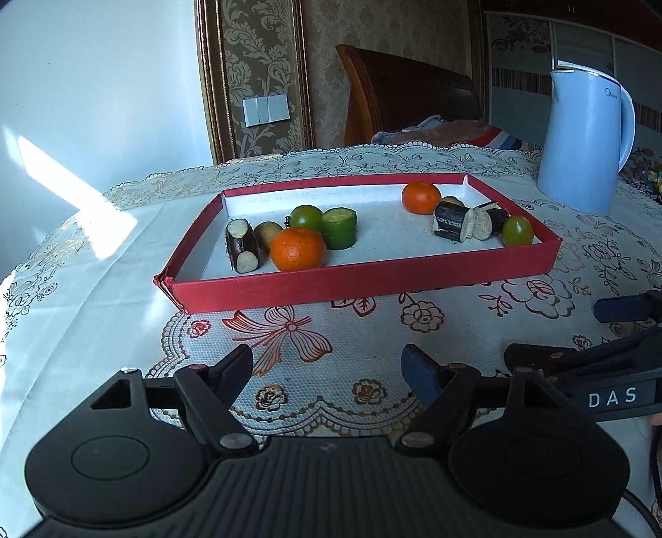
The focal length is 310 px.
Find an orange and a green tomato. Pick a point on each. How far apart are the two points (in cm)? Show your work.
Orange: pixel (297, 249), depth: about 22.9 cm
Green tomato: pixel (516, 232), depth: about 24.6 cm
Offset in the image plane: about 19.7 cm
Depth offset = 24.6 - 22.9 = 1.7 cm
Total distance = sqrt(offset in the image plane^2 + depth offset^2) = sqrt(19.7^2 + 1.7^2) = 19.8 cm
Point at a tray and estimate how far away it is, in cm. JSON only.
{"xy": [382, 262], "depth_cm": 19.9}
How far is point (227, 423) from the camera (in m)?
0.07
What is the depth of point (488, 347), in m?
0.18
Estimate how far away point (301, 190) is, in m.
0.36
